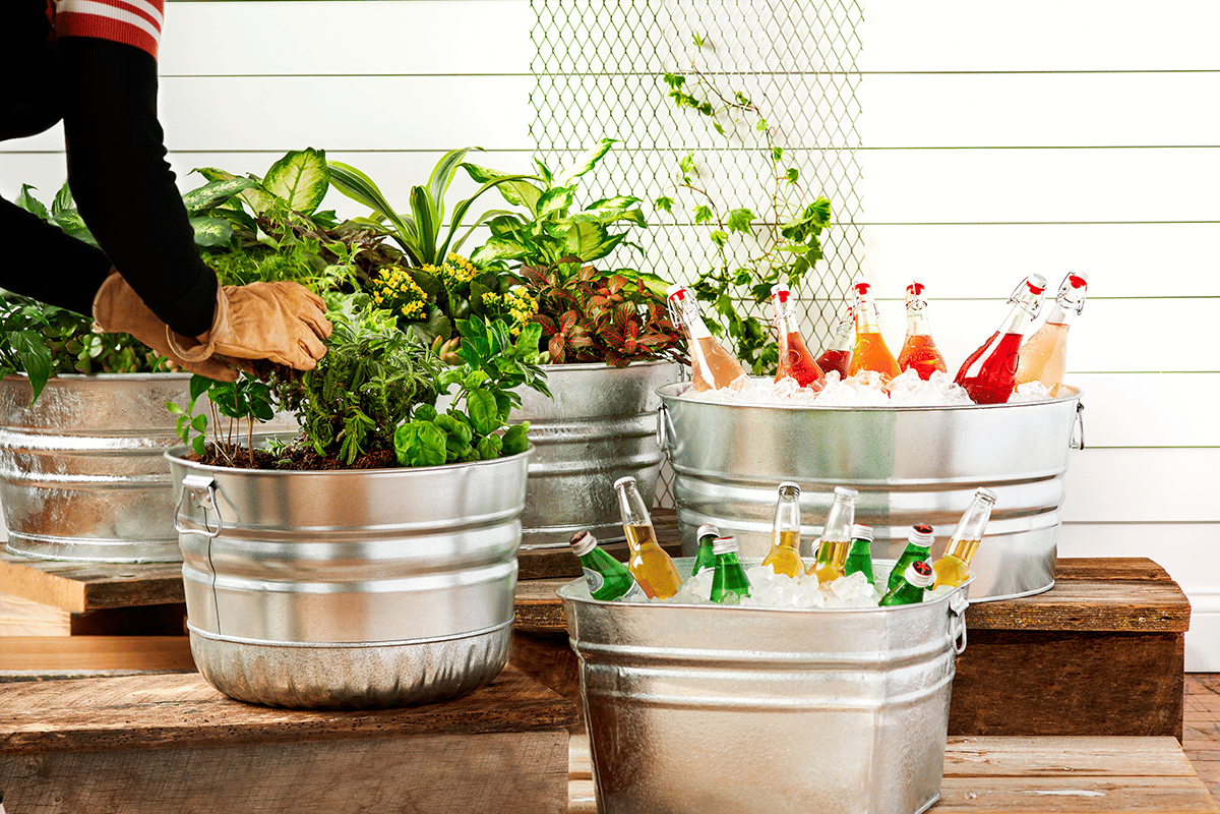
Operator: how far is it the tan leather work glove located at (x=261, y=326) to the bottle with red liquid located at (x=1001, y=348)
(in feet)
Robot: 4.0 feet
Operator: narrower than 0.11 feet, the green glass bottle located at (x=604, y=571)? Return a boolean.
Robot: false
Operator: Need depth of the bottle with red liquid located at (x=1001, y=348) from the camera. (in feet)
Robot: 8.5 feet
